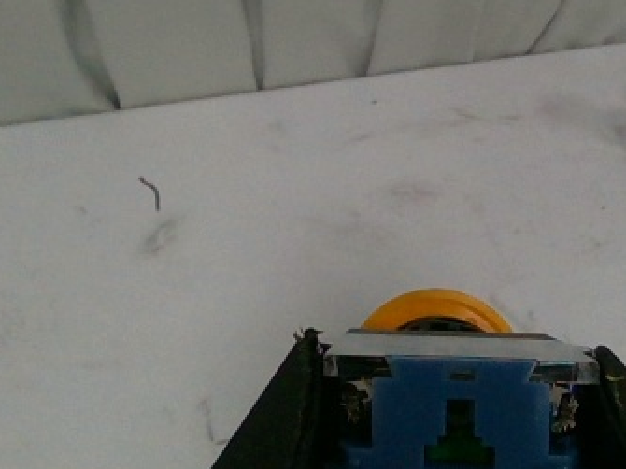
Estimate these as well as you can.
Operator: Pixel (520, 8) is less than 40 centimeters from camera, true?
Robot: no
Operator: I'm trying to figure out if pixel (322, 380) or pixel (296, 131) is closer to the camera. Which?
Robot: pixel (322, 380)
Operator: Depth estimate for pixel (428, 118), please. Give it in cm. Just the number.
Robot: 56
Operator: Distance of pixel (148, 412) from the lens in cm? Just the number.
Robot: 43
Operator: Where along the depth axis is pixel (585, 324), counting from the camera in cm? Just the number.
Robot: 45
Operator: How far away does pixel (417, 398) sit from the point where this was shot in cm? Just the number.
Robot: 8
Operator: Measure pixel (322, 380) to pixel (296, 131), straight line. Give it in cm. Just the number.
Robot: 48
